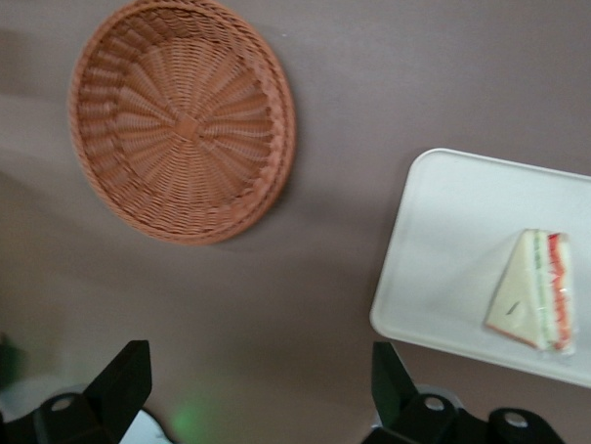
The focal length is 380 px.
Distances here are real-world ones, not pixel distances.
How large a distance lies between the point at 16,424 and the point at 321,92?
438 millimetres

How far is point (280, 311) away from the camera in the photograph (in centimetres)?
55.9

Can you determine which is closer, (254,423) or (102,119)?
(102,119)

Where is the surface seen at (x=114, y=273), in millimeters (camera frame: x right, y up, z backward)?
(-285, -81, -592)

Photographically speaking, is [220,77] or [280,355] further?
[280,355]

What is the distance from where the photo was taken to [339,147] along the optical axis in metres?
0.482

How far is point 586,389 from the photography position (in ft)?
1.678

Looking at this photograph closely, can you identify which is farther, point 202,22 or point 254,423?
point 254,423

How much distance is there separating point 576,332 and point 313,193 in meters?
0.389

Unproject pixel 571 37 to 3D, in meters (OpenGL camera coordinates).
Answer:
(0.299, 0.199, -0.412)

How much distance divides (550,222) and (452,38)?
0.250 metres

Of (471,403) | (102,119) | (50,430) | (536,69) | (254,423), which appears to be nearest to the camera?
(50,430)

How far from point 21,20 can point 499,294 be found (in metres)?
0.736

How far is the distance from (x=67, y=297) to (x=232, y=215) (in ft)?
1.140

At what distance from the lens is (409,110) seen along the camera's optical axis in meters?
0.457

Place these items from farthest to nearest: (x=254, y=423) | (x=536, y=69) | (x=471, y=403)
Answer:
(x=254, y=423)
(x=471, y=403)
(x=536, y=69)

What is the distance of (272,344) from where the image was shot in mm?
577

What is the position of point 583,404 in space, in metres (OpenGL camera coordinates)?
(0.393, -0.249, -0.518)

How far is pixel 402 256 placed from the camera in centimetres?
50.4

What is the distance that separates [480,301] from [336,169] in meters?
0.260

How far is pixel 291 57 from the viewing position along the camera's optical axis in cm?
46.3

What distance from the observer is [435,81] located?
44.5 centimetres

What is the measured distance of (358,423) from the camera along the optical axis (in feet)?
1.930
